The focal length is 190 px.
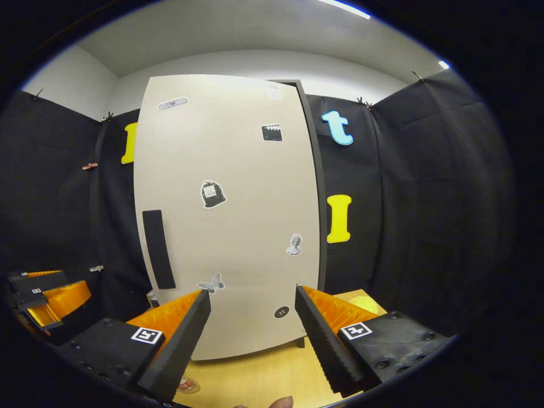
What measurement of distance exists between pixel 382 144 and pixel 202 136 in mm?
1128

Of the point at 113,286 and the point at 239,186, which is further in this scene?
the point at 113,286

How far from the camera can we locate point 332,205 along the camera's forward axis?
978 millimetres

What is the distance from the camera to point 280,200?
0.352 meters

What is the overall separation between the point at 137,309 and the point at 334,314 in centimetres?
107.3

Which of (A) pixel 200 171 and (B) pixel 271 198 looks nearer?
(A) pixel 200 171

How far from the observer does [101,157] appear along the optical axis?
0.595m

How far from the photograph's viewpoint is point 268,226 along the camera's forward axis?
0.339m

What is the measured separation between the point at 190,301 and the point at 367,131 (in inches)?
50.91

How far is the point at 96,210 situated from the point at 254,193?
0.844 metres

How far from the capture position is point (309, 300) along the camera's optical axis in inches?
4.37

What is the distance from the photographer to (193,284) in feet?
0.883

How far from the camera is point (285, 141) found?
0.364 m

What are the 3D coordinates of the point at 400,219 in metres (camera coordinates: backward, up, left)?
(-0.871, -0.090, -0.754)

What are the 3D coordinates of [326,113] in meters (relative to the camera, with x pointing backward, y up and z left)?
(-0.962, 0.622, -0.354)

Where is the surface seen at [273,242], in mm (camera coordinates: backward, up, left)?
(-343, -84, -4)

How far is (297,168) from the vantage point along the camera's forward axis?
14.69 inches

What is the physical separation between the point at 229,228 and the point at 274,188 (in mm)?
119

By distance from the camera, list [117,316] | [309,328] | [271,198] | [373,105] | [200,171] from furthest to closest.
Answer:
[373,105] → [117,316] → [271,198] → [200,171] → [309,328]

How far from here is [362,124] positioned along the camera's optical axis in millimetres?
1001

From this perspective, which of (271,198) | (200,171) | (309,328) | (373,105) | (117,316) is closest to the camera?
(309,328)

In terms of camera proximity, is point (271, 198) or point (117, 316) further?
point (117, 316)

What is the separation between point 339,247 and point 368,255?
240mm
